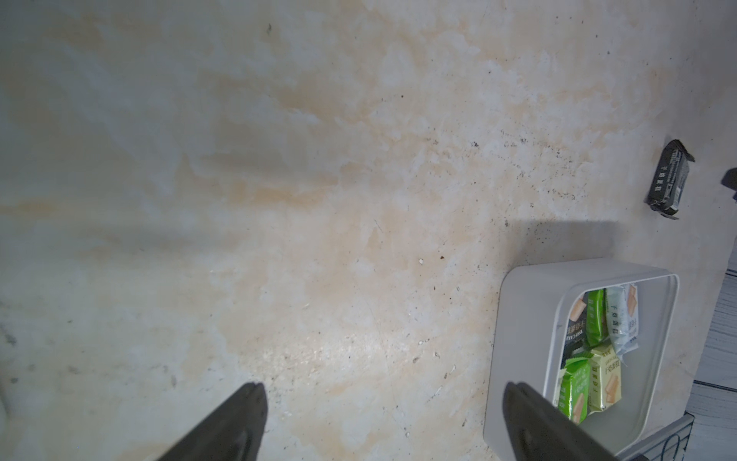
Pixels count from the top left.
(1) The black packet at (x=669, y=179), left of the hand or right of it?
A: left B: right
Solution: B
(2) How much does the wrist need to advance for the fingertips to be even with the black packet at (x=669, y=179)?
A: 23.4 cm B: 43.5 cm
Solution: A
